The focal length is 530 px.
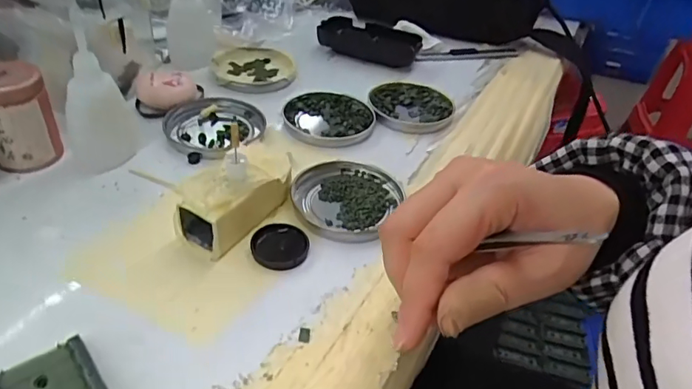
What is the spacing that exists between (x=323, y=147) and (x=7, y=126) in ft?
0.73

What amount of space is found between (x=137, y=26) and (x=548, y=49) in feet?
1.53

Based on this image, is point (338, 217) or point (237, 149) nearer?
point (237, 149)

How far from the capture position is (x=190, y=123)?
43.8 centimetres

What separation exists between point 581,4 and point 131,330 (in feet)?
2.34

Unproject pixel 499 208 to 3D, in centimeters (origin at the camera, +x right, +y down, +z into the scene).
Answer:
(6.4, 0.6, 22.0)

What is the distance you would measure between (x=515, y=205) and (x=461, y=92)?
32.9cm

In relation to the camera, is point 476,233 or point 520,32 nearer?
point 476,233

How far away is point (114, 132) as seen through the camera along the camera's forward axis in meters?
0.38

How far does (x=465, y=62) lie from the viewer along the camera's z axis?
23.45 inches

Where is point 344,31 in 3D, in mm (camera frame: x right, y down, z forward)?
(-1, -181, 582)

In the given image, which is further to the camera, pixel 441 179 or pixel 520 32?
pixel 520 32

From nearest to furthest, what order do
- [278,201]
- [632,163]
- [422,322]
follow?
[422,322] < [632,163] < [278,201]

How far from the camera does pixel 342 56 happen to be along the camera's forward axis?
568mm

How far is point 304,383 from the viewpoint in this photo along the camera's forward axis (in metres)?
0.26

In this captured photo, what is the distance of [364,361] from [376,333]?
20 millimetres

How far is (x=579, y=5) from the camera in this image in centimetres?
72.9

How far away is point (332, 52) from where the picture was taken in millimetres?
574

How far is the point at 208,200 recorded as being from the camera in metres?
0.31

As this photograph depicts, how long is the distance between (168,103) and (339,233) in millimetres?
207

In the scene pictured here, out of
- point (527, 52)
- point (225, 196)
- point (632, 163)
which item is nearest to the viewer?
point (632, 163)

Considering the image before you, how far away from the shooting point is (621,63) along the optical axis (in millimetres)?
2309

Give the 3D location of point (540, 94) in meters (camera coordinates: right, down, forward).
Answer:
(0.199, -0.103, 0.539)
